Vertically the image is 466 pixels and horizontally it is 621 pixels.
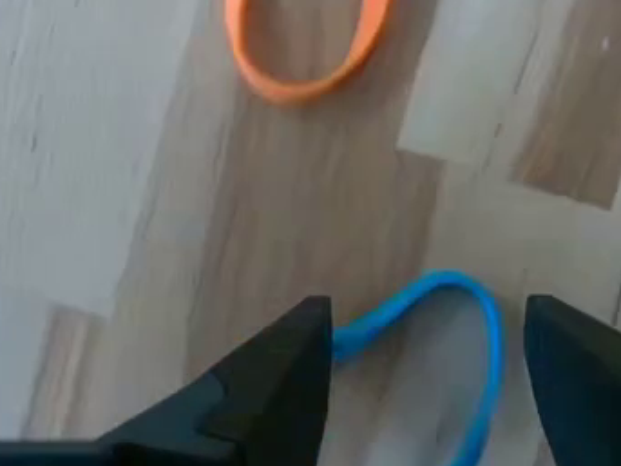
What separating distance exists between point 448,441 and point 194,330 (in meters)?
0.054

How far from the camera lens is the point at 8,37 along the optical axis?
0.388 ft

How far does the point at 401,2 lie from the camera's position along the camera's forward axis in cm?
11.0

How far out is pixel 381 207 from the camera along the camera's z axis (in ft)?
0.370

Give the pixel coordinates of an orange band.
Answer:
(315, 17)

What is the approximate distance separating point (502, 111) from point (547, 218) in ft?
0.074

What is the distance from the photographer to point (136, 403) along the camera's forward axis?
0.120 meters

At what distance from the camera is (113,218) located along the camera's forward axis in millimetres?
118

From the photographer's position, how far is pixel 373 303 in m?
0.114

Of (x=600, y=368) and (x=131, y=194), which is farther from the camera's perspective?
(x=131, y=194)

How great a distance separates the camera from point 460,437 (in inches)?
4.47

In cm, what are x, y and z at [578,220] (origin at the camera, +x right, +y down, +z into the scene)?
(5.2, -0.2, 10.9)

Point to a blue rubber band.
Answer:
[469,343]

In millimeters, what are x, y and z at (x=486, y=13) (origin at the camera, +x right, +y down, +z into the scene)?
(34, -42, 108)

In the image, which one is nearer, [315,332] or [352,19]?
[315,332]

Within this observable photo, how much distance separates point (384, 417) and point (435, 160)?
0.168 ft

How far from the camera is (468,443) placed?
0.113 m

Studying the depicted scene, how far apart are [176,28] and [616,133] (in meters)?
0.087
